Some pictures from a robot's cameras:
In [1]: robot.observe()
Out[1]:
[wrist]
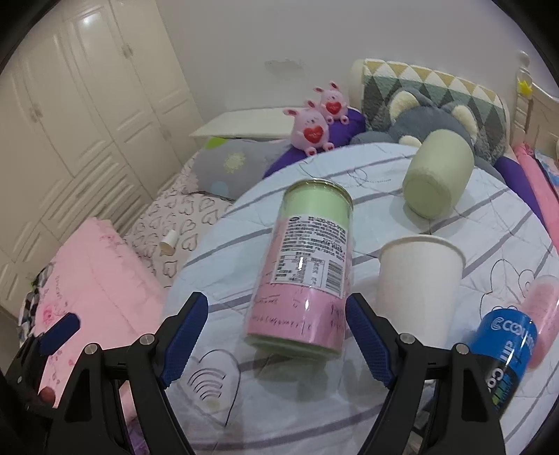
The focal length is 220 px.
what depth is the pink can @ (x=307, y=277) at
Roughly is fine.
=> Around 0.12 meters.
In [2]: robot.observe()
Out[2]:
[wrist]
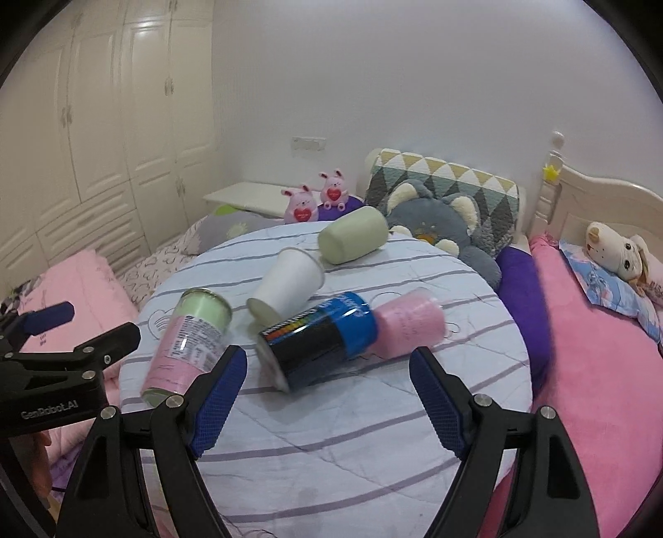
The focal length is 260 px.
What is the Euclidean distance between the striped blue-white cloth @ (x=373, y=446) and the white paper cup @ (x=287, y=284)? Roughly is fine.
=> I get 0.19 meters.
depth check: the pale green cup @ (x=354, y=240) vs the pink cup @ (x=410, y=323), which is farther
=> The pale green cup is the more distant one.
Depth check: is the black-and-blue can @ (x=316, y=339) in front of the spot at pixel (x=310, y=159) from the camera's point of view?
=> yes
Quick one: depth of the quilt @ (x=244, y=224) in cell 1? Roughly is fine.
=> 0.25 meters, roughly.
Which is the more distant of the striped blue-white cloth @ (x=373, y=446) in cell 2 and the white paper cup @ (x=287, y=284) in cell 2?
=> The white paper cup is farther.
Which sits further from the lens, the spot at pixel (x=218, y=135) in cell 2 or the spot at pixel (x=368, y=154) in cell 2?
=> The spot at pixel (x=218, y=135) in cell 2 is deeper.
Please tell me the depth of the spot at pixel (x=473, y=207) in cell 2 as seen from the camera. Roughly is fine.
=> 0.82 meters from the camera.
